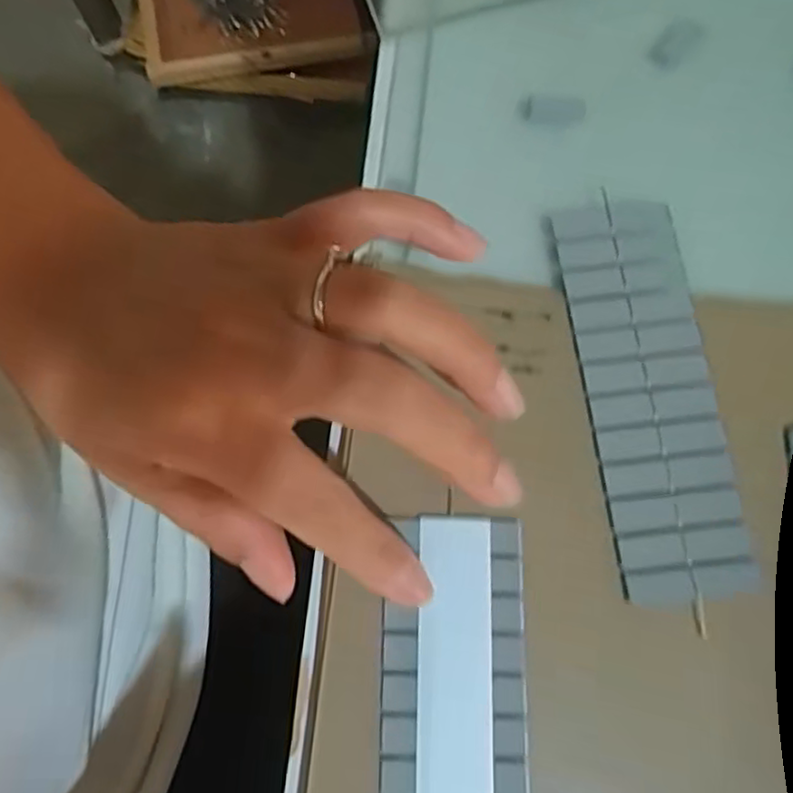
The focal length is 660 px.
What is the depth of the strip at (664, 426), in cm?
20.8
